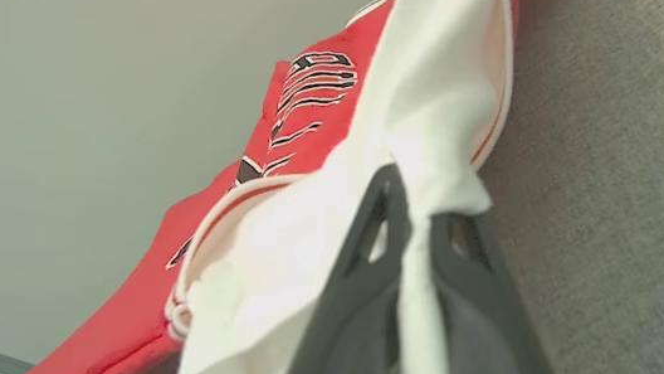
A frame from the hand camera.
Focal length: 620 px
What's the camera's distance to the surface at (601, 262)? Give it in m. I'd say 0.166 meters.
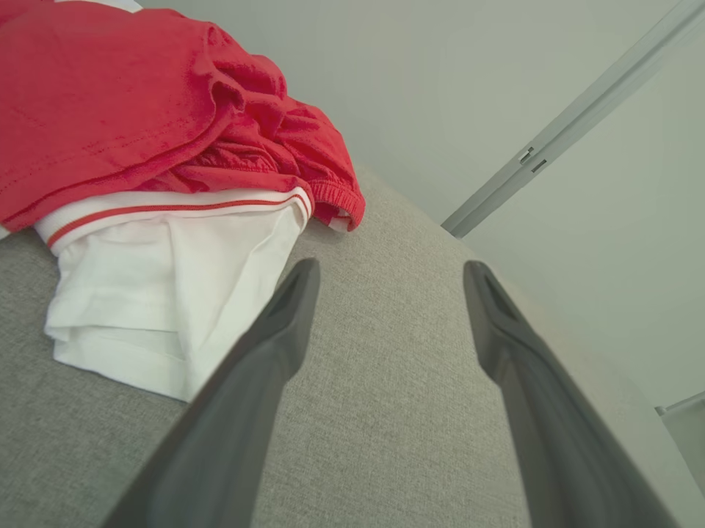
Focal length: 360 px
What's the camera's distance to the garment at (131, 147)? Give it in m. I'd say 0.188 meters.
